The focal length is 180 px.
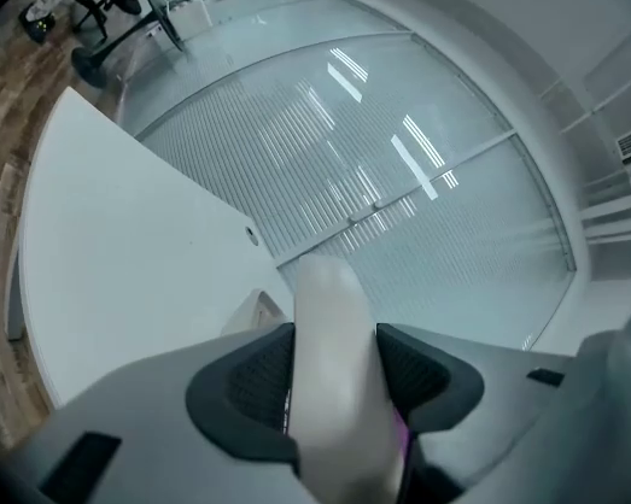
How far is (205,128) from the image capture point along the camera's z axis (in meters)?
0.725

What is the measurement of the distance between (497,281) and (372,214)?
69.2 cm

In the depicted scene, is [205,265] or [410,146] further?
[410,146]

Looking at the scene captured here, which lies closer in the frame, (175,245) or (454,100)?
(175,245)

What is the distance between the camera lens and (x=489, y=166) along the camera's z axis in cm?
64.5

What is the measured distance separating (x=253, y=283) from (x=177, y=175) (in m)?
0.264

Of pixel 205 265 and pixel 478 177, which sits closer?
pixel 205 265

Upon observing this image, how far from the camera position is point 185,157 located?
28.43 inches

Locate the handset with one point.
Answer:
(332, 330)

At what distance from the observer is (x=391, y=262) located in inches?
25.61

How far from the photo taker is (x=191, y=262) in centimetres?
22.7

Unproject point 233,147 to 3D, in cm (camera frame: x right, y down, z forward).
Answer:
(-37.2, -44.9, 70.7)

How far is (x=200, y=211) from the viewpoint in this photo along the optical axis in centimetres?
32.0

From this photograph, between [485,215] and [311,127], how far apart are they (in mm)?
902

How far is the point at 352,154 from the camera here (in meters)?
0.674

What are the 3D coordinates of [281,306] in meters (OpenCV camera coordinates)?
(-0.092, 0.148, 0.489)

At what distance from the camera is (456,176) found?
651mm

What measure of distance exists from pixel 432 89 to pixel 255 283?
1.306 metres
